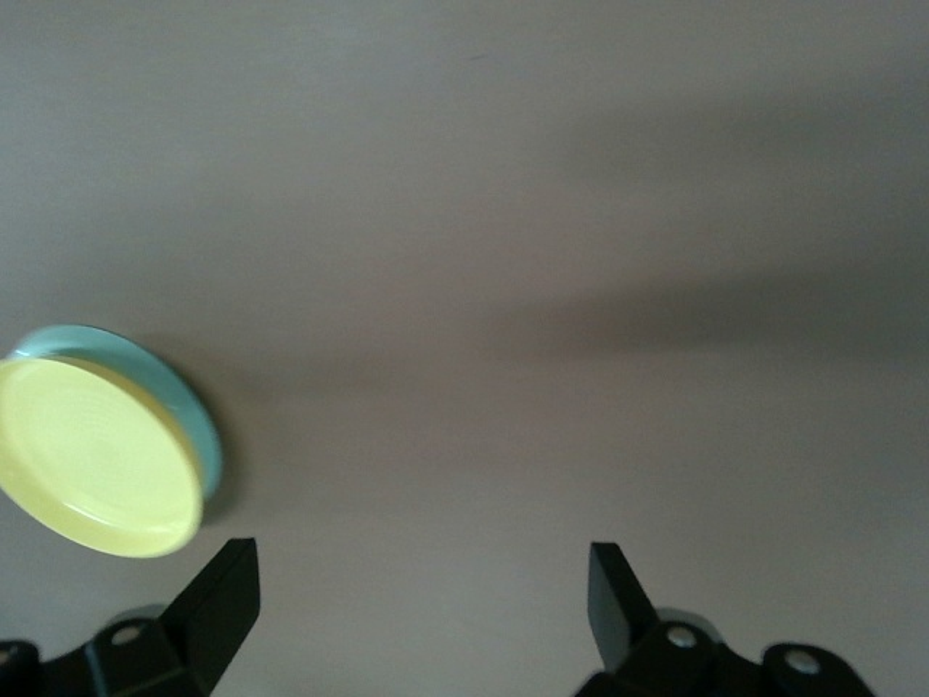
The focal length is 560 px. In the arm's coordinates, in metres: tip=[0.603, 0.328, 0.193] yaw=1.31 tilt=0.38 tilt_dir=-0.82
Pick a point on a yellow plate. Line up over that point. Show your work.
Yellow plate: pixel (97, 463)
Going straight down, the gripper lands at: (513, 312)
Offset right in the picture ≈ -0.323 m
Offset up in the picture ≈ -0.140 m
Picture right, in the arm's axes = (cos(yaw), sin(yaw)) = (cos(1.31), sin(1.31)) = (0.258, 0.966)
Picture up, in the arm's axes = (-sin(yaw), cos(yaw)) = (-0.966, 0.258)
Move = offset right · picture right + offset up · picture up = -0.323 · (0.258, 0.966) + (-0.140) · (-0.966, 0.258) = (0.052, -0.348) m
New position = tip + move = (0.603, 0.328) + (0.052, -0.348) = (0.655, -0.020) m
Distance to move = √(0.052² + (-0.348)²) = 0.352 m
Lined up already (within 0.02 m)? 0.352 ≥ 0.02, so no
